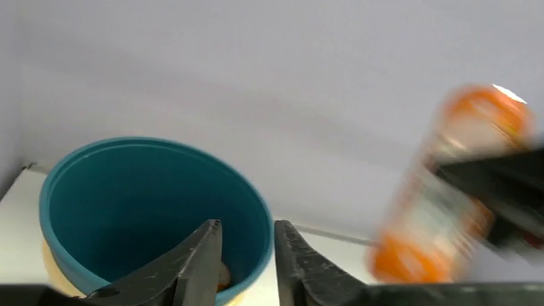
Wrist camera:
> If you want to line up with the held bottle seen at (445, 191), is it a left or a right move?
right
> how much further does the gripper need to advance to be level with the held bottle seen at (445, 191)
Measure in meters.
about 0.074 meters
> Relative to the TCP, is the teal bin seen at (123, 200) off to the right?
no
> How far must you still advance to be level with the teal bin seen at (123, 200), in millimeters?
about 205 millimeters
